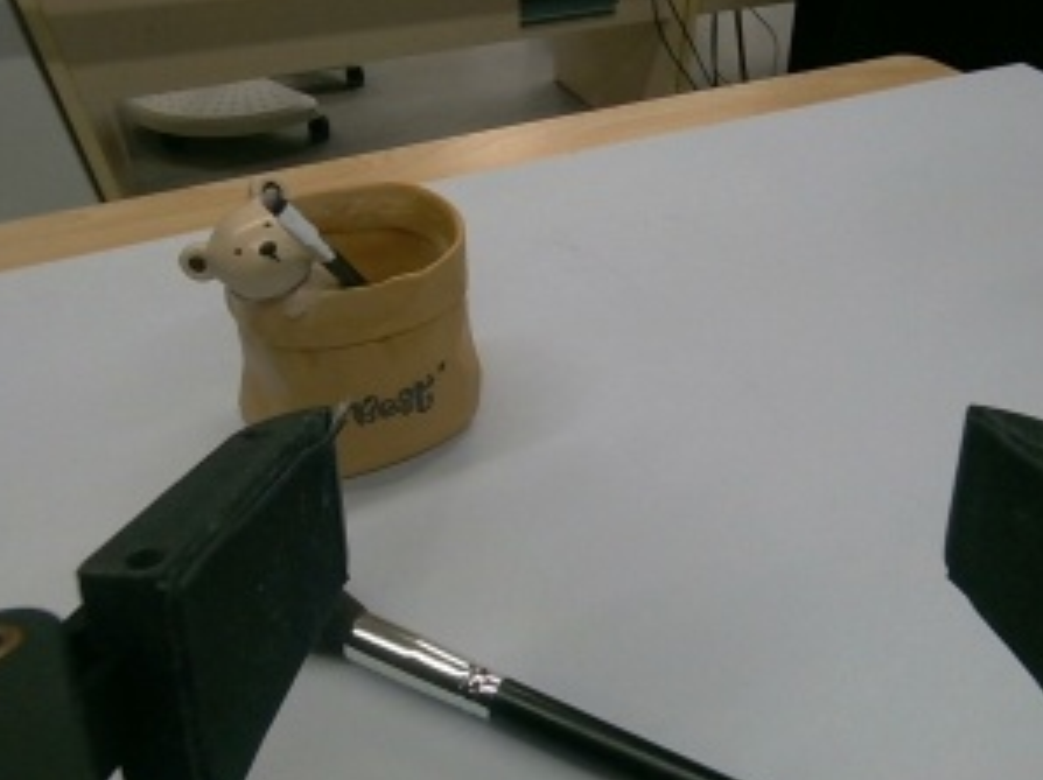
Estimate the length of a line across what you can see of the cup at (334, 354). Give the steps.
Actual span ≈ 9.9 cm
Edges: (315, 193), (350, 478)
Span in the image = sqrt((350 - 315)^2 + (478 - 193)^2) = 287 px
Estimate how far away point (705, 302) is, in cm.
34.8
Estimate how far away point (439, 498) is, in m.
0.260
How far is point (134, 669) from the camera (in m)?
0.063
